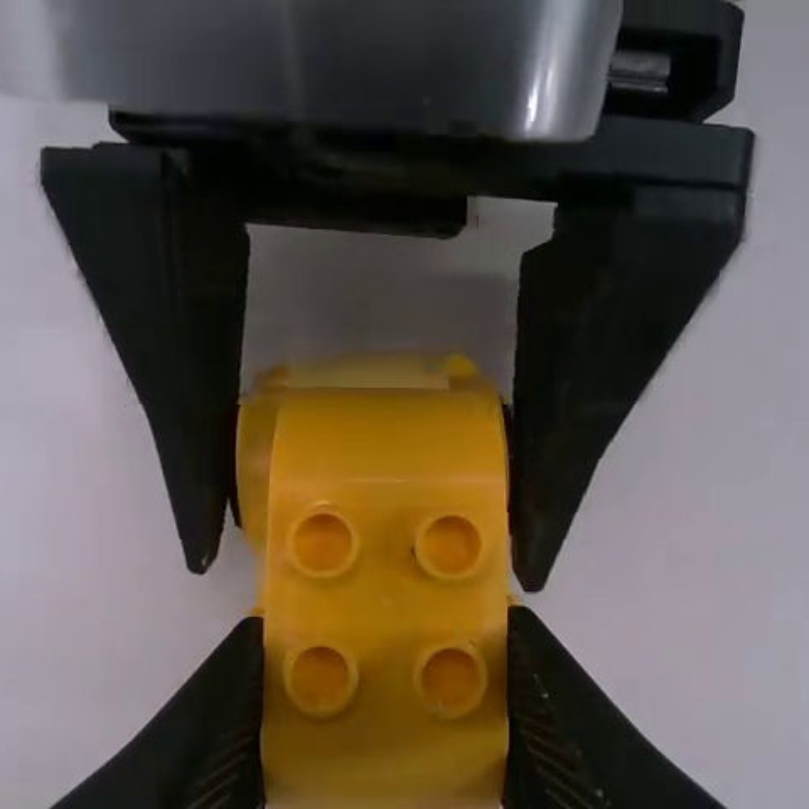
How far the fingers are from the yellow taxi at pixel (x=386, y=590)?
I'd put it at 16 mm.
